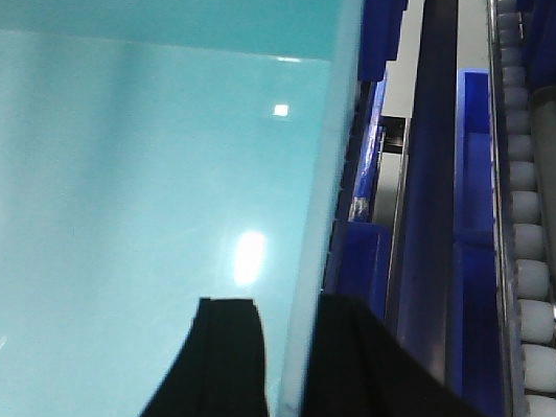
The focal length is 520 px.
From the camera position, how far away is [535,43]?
19.24 inches

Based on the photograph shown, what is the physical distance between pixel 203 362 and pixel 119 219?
134mm

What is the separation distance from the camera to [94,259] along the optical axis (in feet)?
0.689

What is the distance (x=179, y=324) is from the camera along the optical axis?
0.212 m

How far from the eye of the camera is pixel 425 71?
1.588 ft

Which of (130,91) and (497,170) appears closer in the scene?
(130,91)

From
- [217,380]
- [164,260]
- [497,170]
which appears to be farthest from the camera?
[497,170]

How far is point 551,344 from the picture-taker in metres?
0.366

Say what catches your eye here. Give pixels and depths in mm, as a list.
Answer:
- pale sky-blue smooth plastic bin (98,168): 216 mm

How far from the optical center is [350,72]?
0.152m

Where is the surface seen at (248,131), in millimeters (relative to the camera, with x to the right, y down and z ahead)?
(-12, -32, 216)

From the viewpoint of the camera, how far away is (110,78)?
8.94 inches

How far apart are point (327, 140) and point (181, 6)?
0.122 meters

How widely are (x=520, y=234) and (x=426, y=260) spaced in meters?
0.097

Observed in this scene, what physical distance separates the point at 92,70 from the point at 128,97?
0.023 m

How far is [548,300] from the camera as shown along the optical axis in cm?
38.7

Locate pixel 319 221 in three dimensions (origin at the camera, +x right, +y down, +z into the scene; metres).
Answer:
(0.011, 0.003, 0.136)

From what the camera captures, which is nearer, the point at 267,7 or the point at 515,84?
the point at 267,7
